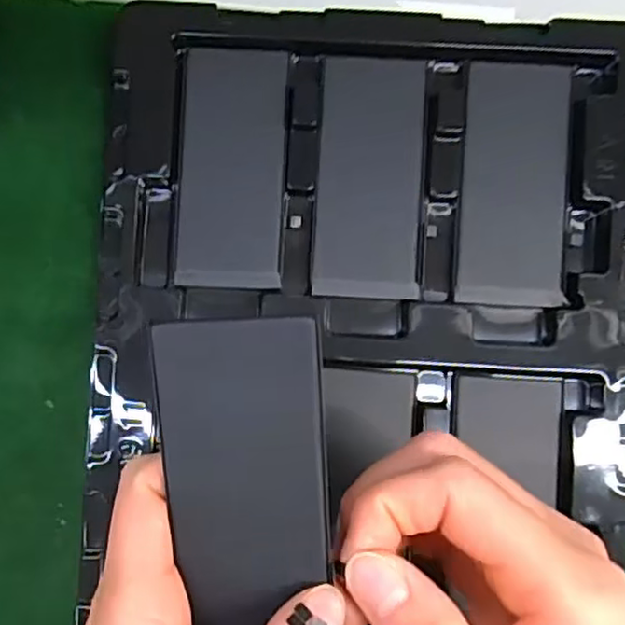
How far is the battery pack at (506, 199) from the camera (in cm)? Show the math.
Opposite edges: (524, 64), (511, 307)
Real span ≈ 10.0 cm
Apparent span = sqrt((524 - 511)^2 + (307 - 64)^2) = 243 px
Focal length ≈ 650 px
Depth = focal length * real span / apparent span = 650 * 10.0 / 243 = 26.7 cm
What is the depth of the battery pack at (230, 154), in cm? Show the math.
Opposite edges: (235, 50), (227, 288)
Real span ≈ 9.8 cm
Apparent span = sqrt((235 - 227)^2 + (288 - 50)^2) = 238 px
Depth = focal length * real span / apparent span = 650 * 9.8 / 238 = 26.8 cm
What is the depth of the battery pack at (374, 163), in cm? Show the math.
Opposite edges: (376, 59), (363, 298)
Real span ≈ 9.9 cm
Apparent span = sqrt((376 - 363)^2 + (298 - 59)^2) = 239 px
Depth = focal length * real span / apparent span = 650 * 9.9 / 239 = 26.9 cm
